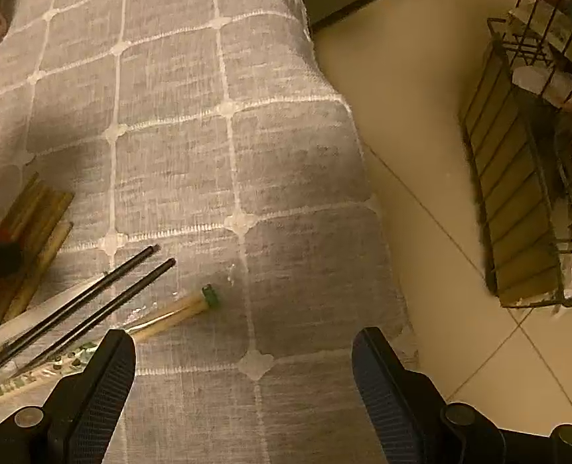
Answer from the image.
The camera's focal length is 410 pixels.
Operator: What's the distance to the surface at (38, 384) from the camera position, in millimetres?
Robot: That's 178 millimetres.
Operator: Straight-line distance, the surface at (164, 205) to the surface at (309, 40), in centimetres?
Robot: Straight line: 15.5 centimetres.
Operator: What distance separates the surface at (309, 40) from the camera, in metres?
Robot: Around 0.263 metres.
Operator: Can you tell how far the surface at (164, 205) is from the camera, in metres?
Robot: Somewhere near 0.208 metres.
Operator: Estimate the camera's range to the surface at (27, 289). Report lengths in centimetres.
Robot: Depth: 19.8 centimetres.
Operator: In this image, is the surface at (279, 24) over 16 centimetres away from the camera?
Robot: Yes.
